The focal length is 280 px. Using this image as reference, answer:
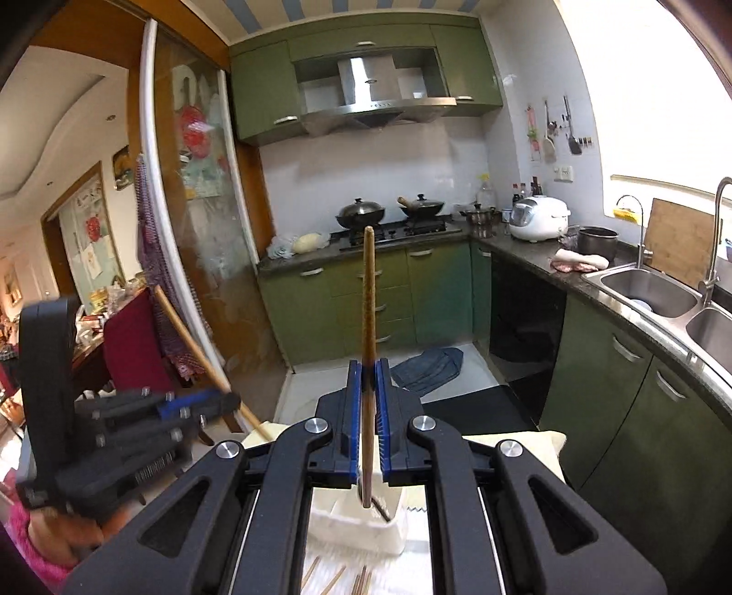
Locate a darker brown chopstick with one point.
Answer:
(369,293)

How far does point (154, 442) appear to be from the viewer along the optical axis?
0.340 feet

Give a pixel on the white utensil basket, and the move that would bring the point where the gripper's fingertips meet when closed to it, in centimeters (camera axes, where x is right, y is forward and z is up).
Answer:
(356, 526), offset (-0.8, 8.4, -18.5)

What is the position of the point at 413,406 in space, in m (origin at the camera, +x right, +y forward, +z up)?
(0.017, 0.092, -0.036)

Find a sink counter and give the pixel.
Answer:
[649, 293]

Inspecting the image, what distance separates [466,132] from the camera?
181.1cm

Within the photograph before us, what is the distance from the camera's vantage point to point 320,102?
168.8 cm

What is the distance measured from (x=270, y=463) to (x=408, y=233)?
1.704m

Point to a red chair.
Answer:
(133, 347)

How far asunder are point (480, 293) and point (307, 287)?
1035 millimetres

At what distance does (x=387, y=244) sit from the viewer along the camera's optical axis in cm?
159.2

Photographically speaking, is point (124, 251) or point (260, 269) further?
point (124, 251)

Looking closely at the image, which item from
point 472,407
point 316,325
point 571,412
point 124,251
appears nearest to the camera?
point 571,412

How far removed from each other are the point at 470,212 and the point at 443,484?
1.925m

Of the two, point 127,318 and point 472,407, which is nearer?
point 127,318

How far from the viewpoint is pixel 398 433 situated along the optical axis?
7.9cm

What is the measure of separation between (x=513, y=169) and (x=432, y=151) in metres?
0.625

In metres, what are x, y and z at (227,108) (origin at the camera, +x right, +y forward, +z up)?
(-0.828, 1.272, 1.180)

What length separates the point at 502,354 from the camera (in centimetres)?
139.0

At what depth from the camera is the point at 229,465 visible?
60mm

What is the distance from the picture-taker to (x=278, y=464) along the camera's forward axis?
6.3 cm
